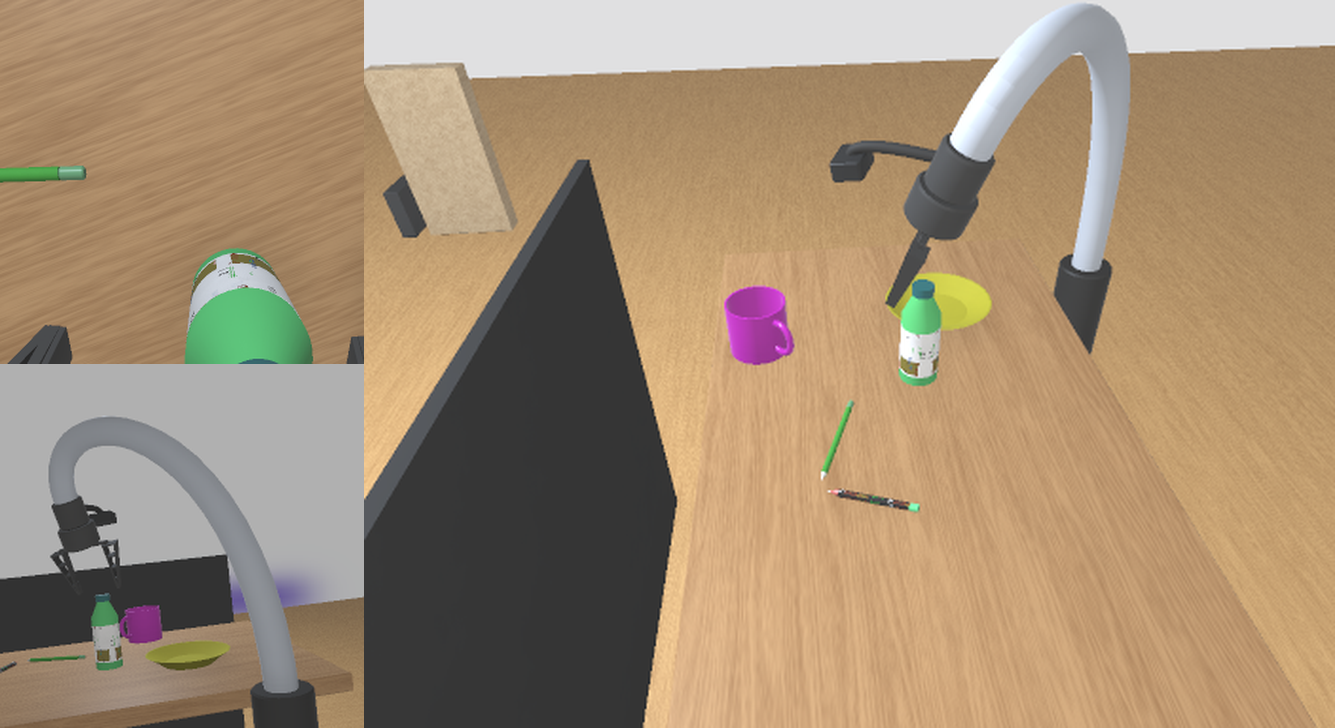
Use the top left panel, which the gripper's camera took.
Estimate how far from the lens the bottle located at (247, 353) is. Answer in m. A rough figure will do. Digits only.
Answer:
0.17
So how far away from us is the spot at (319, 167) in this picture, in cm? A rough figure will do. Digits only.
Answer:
30
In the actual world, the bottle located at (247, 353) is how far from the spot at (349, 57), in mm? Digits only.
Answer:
197
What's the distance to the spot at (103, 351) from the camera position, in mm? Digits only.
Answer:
310
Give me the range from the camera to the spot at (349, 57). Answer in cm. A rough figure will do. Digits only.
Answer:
29
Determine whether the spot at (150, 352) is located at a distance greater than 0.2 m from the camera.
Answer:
yes
